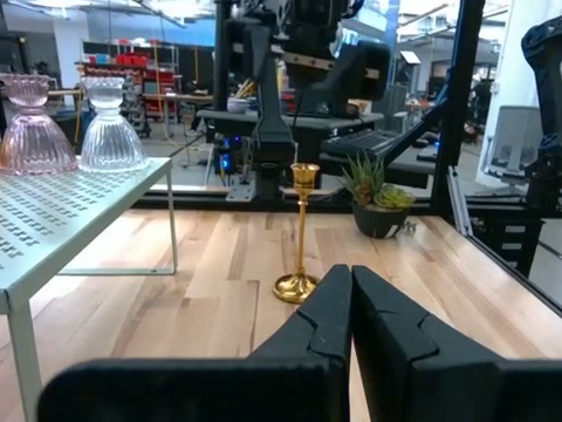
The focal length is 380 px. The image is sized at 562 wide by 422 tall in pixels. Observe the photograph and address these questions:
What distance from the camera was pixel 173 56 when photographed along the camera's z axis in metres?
3.121

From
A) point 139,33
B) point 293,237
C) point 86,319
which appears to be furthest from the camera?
point 139,33

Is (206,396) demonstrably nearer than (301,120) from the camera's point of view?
Yes

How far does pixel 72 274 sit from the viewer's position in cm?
46.2

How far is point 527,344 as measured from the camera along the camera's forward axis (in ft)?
1.162

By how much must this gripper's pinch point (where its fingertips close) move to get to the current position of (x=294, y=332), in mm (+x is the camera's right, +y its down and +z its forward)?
(-18, 1, -41)

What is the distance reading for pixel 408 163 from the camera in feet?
2.604

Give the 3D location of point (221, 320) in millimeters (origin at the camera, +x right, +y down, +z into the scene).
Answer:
(-58, 110, 387)

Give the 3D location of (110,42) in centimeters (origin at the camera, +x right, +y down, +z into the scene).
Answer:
(-134.9, -133.9, 315.6)

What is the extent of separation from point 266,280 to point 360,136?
0.598 m

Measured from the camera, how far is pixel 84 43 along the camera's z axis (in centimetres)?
319.4

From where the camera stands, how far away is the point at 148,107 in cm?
327.7

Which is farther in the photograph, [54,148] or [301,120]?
[301,120]

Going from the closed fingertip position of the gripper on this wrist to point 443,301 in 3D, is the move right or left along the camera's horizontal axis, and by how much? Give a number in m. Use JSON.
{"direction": "right", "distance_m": 0.167}

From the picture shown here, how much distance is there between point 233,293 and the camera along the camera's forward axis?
431mm

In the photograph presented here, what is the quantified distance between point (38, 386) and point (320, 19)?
15.72 inches

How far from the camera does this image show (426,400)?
0.167ft

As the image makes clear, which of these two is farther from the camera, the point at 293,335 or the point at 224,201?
the point at 224,201

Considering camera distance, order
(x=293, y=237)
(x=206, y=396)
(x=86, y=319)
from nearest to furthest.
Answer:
1. (x=206, y=396)
2. (x=86, y=319)
3. (x=293, y=237)

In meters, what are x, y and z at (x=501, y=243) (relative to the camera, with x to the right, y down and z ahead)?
(0.408, 0.060, 0.663)

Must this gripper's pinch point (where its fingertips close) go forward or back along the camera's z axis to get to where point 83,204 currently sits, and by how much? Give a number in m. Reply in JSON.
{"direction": "forward", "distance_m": 0.169}

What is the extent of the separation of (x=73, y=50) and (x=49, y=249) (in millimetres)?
3612

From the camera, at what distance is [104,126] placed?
39.7cm

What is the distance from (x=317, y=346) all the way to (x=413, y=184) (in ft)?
2.601

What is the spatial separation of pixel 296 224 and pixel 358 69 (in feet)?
0.900

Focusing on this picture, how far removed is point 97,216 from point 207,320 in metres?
0.174

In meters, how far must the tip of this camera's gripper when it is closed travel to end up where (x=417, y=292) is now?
0.367
